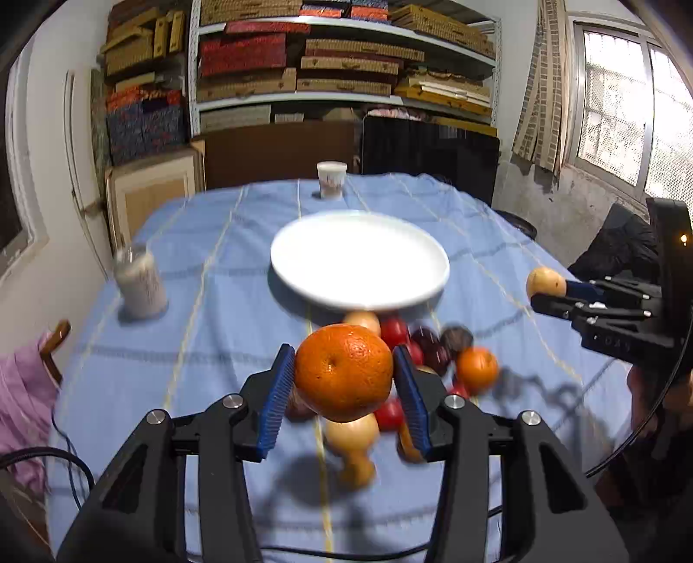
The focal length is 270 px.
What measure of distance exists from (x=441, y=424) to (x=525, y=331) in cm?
32.1

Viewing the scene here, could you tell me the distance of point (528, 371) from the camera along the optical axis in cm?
24.6

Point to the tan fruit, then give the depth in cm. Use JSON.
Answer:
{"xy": [545, 282], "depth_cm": 17.6}

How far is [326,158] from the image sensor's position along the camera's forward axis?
1348mm

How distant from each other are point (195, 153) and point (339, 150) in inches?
30.78

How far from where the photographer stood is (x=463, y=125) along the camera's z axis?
52.76 inches

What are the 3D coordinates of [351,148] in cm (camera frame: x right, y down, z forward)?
(4.7, -76.8, 135.2)

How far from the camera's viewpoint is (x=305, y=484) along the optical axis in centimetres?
16.4

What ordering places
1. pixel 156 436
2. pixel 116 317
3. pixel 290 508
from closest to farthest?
pixel 156 436
pixel 290 508
pixel 116 317

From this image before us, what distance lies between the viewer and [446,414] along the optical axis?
0.067 metres

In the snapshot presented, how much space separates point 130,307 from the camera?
0.880 feet

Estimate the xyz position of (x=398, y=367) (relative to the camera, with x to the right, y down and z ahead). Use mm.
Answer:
(22, 33, 103)

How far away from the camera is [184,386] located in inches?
8.80

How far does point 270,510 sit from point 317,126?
1510mm

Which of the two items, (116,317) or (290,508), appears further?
(116,317)

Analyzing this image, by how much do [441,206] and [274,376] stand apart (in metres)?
0.652

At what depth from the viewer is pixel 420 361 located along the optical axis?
9.83 inches

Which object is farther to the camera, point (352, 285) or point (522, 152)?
point (522, 152)
